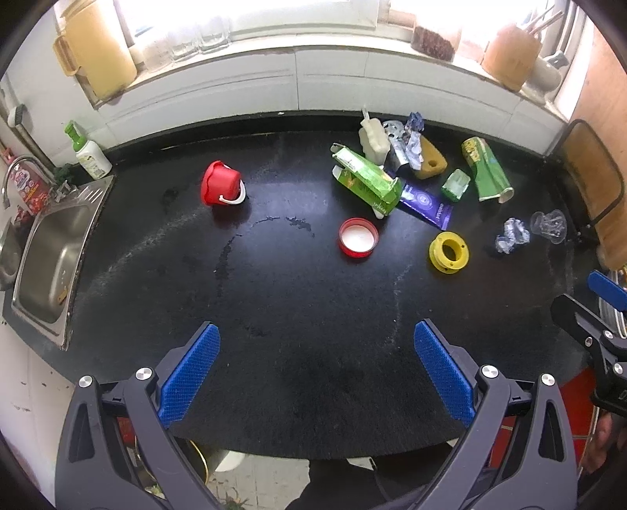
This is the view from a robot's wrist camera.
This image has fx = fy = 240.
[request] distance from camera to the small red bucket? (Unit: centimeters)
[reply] 30.3 centimeters
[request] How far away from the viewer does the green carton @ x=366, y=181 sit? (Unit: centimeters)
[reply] 29.1 centimeters
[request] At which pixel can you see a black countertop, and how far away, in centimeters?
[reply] x=297, y=298, 28.9 centimeters
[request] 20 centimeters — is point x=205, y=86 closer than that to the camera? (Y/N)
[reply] N
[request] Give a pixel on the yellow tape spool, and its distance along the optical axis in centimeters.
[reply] x=448, y=252, 30.9 centimeters
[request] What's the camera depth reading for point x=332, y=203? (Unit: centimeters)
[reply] 34.5 centimeters
